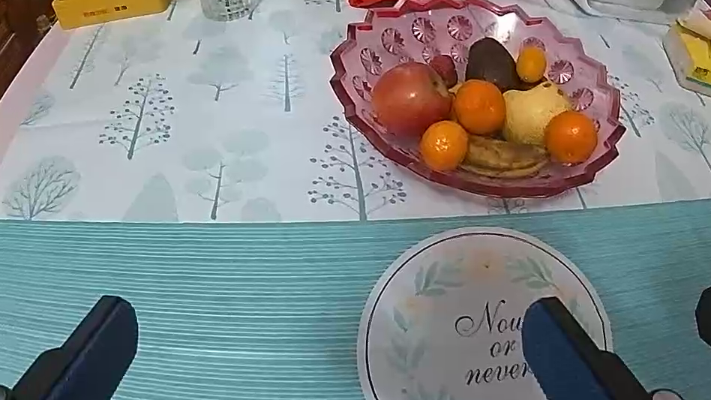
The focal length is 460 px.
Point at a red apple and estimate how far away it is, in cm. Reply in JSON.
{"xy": [412, 97], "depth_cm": 36.8}
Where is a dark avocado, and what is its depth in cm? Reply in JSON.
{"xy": [491, 62], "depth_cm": 42.5}
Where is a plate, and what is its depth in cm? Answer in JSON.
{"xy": [449, 384], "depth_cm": 29.3}
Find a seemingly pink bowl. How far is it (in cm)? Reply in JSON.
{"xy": [433, 25], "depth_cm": 48.0}
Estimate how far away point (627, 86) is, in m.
0.48
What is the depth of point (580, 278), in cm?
33.6
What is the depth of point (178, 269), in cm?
35.9
